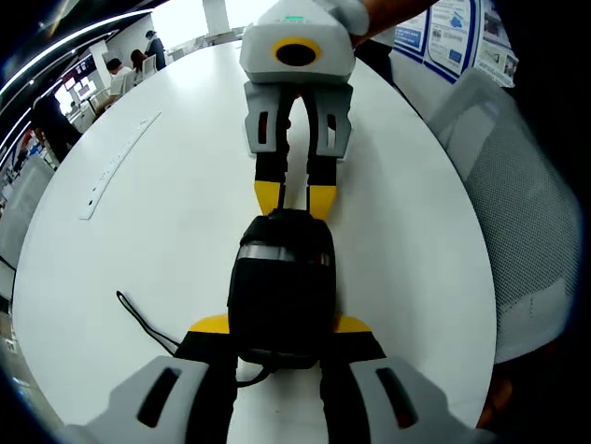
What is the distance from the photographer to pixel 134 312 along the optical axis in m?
0.131

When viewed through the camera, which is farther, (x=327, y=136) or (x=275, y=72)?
(x=327, y=136)

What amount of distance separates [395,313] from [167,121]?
48.8 cm

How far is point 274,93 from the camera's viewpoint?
135 millimetres

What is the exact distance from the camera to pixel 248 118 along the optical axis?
0.142m

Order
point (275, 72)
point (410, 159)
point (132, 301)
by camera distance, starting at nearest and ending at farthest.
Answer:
point (275, 72) < point (132, 301) < point (410, 159)

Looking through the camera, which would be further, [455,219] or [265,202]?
[455,219]

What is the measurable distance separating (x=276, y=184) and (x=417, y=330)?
17.9cm

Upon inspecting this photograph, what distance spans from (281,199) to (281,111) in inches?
2.90

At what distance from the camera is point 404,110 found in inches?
12.88

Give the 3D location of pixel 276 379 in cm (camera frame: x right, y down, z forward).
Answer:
(-1.3, 12.1, 11.6)

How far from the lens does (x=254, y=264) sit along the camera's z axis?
0.079 meters

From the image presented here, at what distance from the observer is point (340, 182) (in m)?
0.212

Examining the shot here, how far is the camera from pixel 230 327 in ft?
0.258

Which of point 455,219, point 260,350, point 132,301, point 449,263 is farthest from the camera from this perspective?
point 455,219

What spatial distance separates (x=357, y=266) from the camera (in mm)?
164

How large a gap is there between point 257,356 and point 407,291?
0.141 meters

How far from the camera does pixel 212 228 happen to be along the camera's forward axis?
7.17 inches

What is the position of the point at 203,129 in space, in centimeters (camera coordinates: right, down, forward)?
(-15.1, -15.4, 27.5)

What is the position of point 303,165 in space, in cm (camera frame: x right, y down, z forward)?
(1.0, -6.6, 22.5)

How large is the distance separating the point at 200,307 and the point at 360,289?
13.8 centimetres

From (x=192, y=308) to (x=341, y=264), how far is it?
13.6 cm
